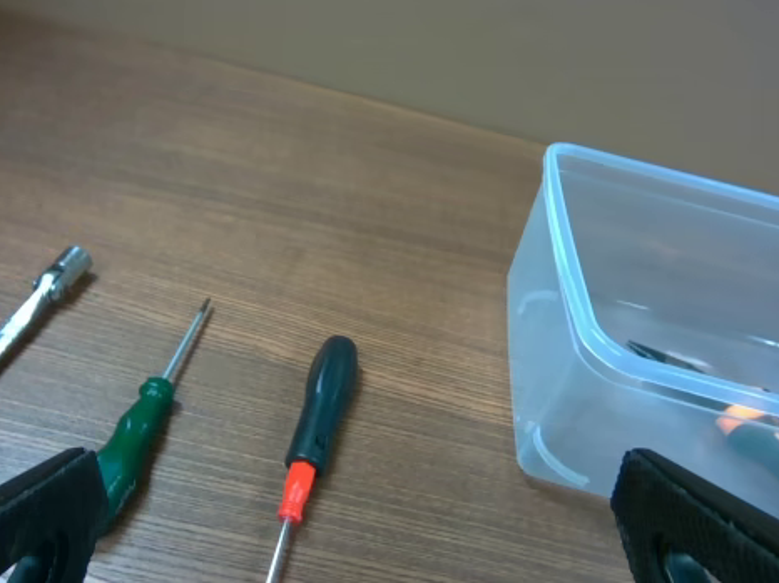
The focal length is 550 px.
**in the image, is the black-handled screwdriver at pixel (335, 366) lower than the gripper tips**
Nope

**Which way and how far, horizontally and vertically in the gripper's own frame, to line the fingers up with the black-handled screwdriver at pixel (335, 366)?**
Left: 1.4 cm, then down: 8.3 cm

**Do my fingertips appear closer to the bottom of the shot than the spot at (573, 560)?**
Nope

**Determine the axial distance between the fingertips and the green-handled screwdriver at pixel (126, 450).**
9.7 cm

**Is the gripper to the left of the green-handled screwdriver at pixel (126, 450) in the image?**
Nope

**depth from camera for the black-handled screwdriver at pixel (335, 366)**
26.9 cm

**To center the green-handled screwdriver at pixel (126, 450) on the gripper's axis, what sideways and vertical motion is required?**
Left: 9.6 cm, then down: 8.6 cm

